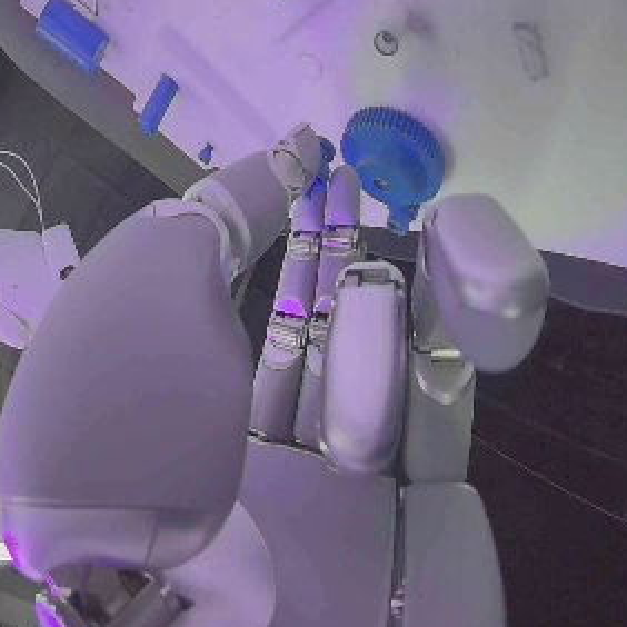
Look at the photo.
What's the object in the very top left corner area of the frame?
It's a blue cylinder lying on its side near the edge of the pale table.
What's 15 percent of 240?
15 percent of 240 is 36.
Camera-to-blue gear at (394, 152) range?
About 14.2 cm.
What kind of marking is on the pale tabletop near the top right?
a faint dark rectangular outline
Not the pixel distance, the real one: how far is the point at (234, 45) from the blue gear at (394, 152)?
10.2 cm or so.
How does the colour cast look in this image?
There's a strong purple tint over much of the image, especially on the left and the hand.
